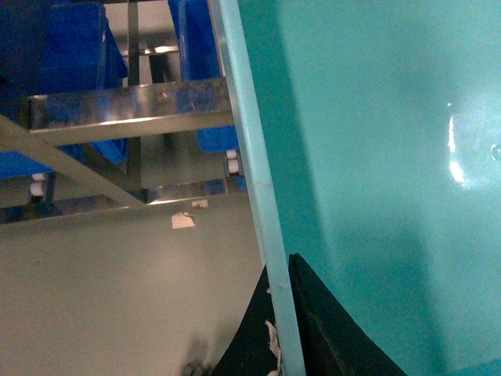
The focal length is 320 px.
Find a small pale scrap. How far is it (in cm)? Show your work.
Location: (182, 219)
Endpoints: (172, 221), (192, 218)
Span in pixels = sqrt((192 - 172)^2 + (221 - 218)^2) = 20 px
Physical span ≈ 5.6 cm
Distance = focal length * physical span / span in pixels = 320 * 5.6 / 20 = 89.6 cm
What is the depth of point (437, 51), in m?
0.178
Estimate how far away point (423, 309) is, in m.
0.167
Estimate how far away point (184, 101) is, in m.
0.304
